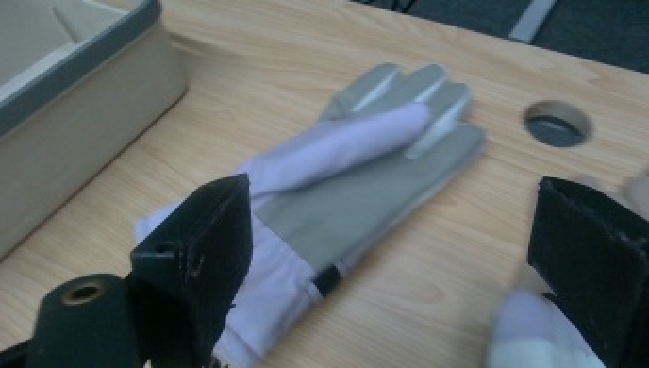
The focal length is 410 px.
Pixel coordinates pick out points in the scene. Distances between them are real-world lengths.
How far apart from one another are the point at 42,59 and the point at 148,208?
0.796ft

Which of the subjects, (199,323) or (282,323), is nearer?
(199,323)

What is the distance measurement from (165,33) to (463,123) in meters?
0.234

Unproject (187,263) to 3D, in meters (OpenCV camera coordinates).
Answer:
(-0.022, 0.013, 0.067)

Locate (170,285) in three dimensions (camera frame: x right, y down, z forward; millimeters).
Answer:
(-24, 16, 67)

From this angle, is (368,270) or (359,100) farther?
(359,100)

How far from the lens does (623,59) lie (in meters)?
1.181

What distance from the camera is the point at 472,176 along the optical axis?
11.00 inches

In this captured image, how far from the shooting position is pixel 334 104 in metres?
0.310

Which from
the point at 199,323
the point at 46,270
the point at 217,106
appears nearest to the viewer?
the point at 199,323

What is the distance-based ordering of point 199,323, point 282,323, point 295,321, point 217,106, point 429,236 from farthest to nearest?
point 217,106 > point 429,236 > point 295,321 > point 282,323 > point 199,323

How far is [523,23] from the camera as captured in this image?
4.186 feet

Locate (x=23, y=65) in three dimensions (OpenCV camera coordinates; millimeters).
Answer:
(-290, -115, 411)

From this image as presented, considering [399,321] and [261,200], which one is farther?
[261,200]

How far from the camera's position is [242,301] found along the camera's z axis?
21.2 centimetres

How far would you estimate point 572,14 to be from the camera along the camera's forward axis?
1328mm

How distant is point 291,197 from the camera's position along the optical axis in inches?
9.82

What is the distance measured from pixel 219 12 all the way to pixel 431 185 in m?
0.314

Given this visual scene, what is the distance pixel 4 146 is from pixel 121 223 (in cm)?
8.0

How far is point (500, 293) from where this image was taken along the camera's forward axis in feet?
0.753

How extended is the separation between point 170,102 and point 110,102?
0.056 metres

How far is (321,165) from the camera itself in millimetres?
247

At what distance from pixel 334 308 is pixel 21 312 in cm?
19.5
